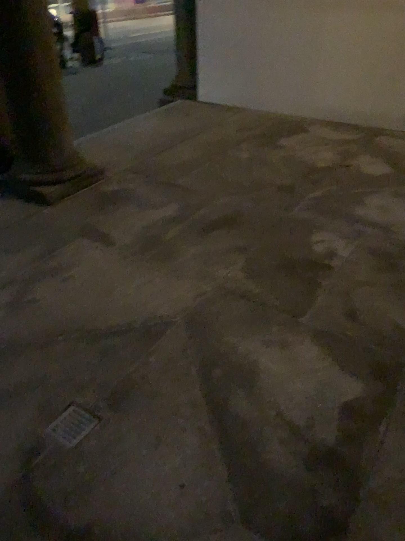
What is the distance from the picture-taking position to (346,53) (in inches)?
171

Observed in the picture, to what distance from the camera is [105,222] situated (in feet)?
9.78

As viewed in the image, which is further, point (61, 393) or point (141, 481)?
point (61, 393)

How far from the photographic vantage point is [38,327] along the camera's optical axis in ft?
6.95

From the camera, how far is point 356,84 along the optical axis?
443cm

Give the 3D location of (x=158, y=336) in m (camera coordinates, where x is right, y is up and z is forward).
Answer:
(-0.20, -0.33, 2.06)

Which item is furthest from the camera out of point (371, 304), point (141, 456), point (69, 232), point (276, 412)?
point (69, 232)

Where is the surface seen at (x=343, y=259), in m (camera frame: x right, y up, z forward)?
(0.81, 0.03, 2.55)

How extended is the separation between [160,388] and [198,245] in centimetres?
112

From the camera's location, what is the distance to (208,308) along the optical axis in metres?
2.21

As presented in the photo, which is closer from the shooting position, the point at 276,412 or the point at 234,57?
the point at 276,412

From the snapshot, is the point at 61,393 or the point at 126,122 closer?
the point at 61,393

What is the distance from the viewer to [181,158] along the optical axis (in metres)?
3.94

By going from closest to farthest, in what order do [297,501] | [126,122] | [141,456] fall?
[297,501]
[141,456]
[126,122]

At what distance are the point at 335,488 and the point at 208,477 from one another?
0.41 m

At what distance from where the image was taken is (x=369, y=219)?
116 inches

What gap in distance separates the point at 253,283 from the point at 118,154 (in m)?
2.28

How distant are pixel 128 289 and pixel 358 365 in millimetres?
1184

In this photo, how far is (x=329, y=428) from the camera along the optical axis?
63.8 inches

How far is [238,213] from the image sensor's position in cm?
305

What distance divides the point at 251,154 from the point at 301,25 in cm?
158

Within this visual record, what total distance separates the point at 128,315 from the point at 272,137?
2837 millimetres

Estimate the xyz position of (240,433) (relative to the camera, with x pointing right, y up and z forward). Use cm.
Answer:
(14, -61, 161)
